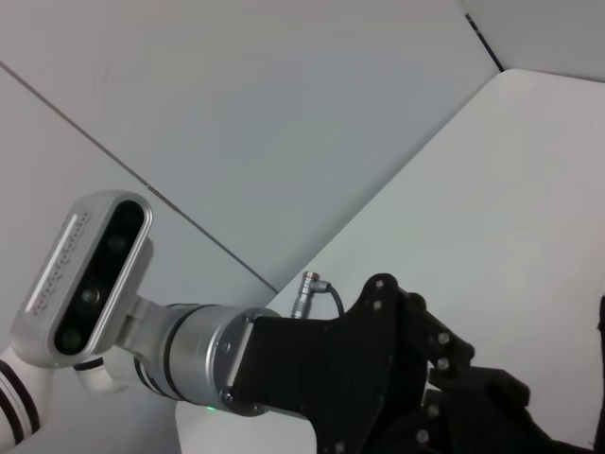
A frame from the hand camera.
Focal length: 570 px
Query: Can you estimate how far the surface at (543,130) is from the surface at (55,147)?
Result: I get 51.4cm.
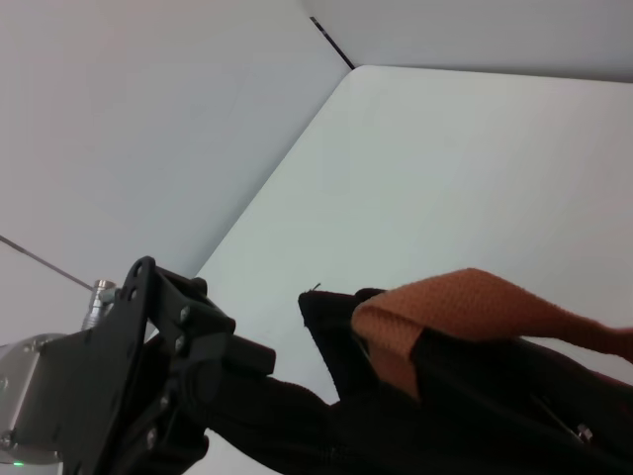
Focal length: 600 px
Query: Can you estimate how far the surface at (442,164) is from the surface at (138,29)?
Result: I get 35.6cm.
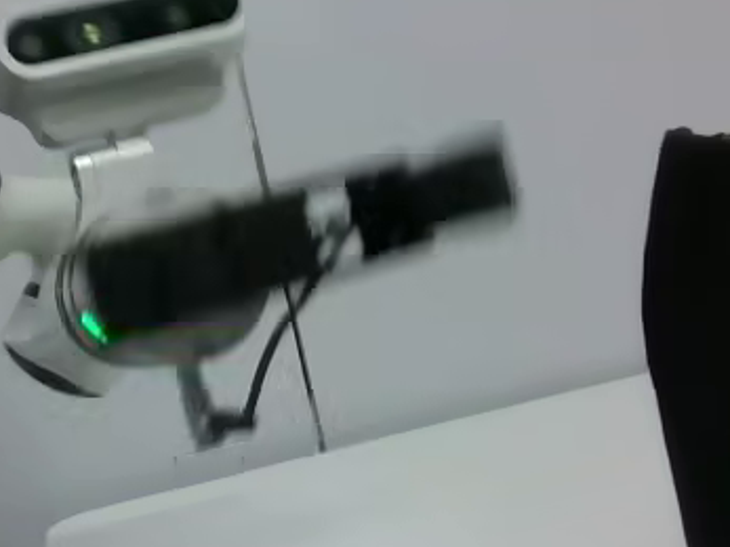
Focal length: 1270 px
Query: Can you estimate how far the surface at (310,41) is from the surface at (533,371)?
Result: I get 27.7cm.
